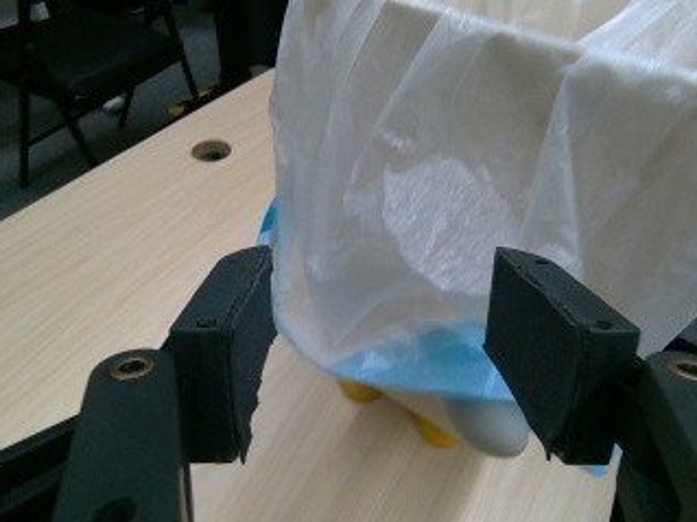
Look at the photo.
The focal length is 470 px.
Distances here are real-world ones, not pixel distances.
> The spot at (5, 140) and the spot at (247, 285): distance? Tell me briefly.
Around 78.1 in, point to point.
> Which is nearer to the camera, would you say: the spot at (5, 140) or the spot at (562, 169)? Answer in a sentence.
The spot at (562, 169) is nearer the lens.
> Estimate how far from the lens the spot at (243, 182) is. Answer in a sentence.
It's 21.7 in away.
